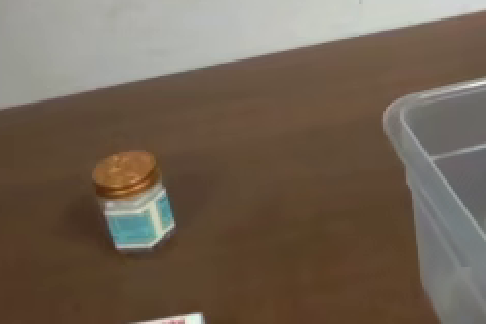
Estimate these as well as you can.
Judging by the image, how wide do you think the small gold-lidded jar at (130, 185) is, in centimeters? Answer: 3.7
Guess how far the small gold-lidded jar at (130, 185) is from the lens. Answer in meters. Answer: 0.387
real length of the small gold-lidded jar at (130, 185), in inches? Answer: 2.3
